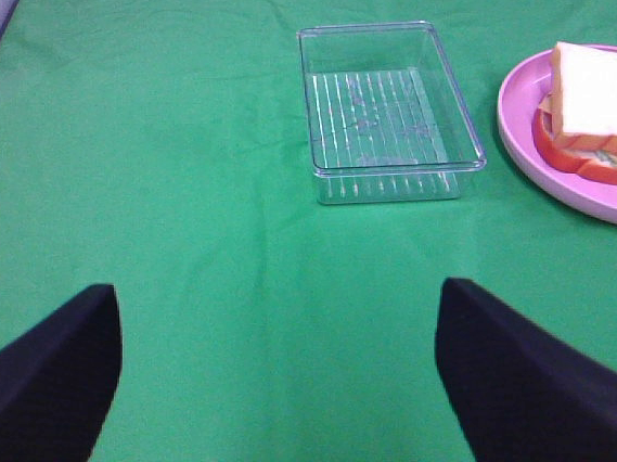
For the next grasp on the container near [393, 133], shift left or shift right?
Right.
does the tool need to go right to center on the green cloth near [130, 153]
No.
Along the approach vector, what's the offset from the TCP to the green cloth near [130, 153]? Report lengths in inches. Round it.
14 in.
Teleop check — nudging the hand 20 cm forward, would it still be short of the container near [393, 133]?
Yes.
